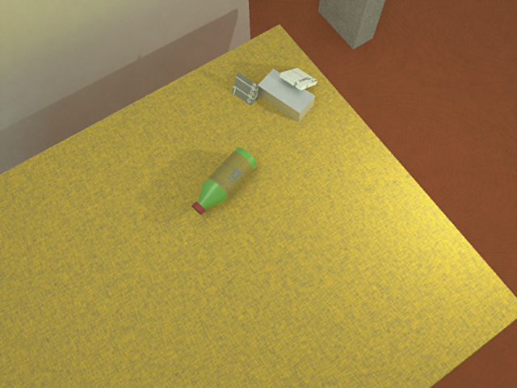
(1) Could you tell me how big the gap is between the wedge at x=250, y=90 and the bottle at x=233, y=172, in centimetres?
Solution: 14.4 cm.
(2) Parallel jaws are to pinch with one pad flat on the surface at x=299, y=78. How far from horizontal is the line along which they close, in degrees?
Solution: 53°.
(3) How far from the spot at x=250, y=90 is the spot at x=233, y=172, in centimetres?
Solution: 24.0 cm.
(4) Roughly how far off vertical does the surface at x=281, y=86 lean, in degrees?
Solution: 90°.
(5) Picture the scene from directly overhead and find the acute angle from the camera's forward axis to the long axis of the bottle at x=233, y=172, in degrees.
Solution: 42°.
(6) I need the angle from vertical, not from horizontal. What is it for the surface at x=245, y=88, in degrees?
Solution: 27°.
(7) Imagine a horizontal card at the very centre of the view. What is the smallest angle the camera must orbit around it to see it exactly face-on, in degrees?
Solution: 21°.
